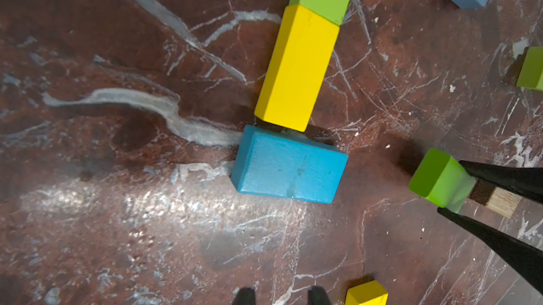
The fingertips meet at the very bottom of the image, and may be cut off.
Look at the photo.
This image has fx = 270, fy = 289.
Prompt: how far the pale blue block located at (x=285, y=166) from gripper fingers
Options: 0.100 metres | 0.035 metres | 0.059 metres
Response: 0.059 metres

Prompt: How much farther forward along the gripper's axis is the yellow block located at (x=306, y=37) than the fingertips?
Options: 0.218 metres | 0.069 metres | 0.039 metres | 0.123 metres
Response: 0.069 metres

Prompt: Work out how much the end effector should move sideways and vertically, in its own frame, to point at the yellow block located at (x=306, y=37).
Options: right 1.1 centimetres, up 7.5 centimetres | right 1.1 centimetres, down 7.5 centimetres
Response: right 1.1 centimetres, up 7.5 centimetres

